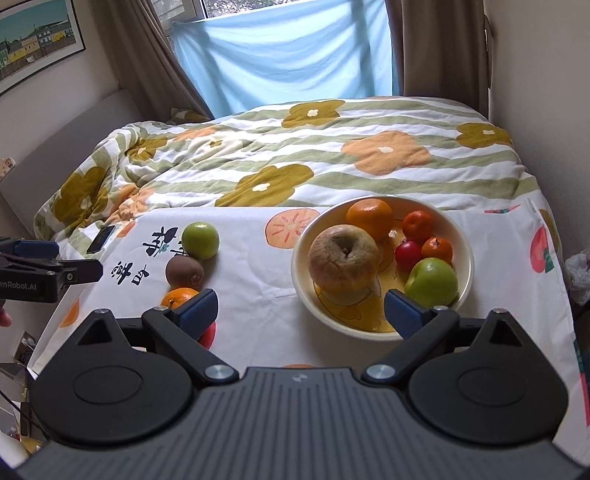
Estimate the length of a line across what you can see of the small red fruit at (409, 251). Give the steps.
Physical size ≈ 3.3 cm
Endpoints: (397, 266), (417, 243)
Size in the image = sqrt((417 - 397)^2 + (266 - 243)^2) = 30 px
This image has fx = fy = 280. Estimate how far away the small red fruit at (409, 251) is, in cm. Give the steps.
Distance from the camera = focal length * physical size / size in the image = 280 * 3.3 / 30 = 30.8 cm
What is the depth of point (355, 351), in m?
0.245
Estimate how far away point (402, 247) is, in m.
0.292
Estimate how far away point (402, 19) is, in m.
1.016
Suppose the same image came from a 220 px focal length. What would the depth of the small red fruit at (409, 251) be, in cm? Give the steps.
Distance from the camera = focal length * physical size / size in the image = 220 * 3.3 / 30 = 24.2 cm
